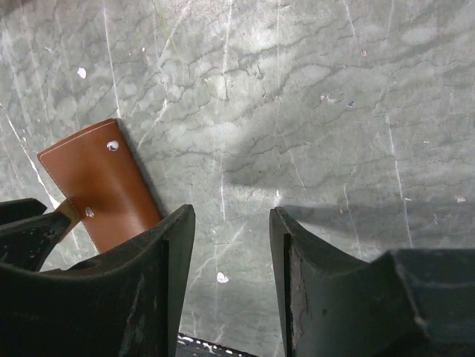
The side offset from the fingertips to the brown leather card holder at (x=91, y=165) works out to 0.093 meters to the left.
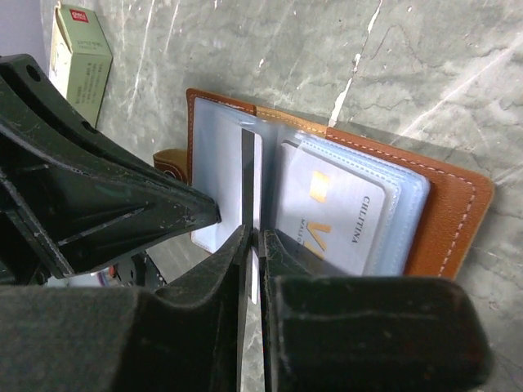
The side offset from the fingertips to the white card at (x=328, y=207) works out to 0.025 meters to the right.
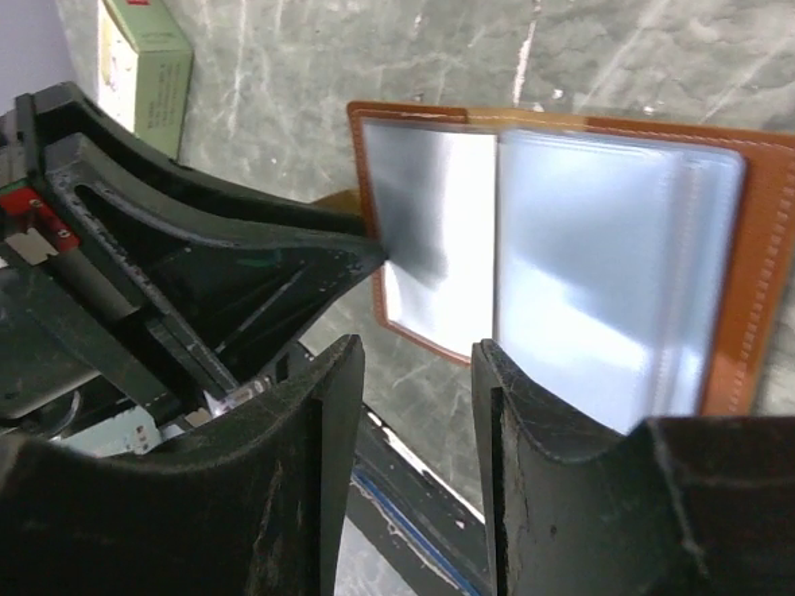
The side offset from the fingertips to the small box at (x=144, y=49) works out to 0.164 meters to the left.
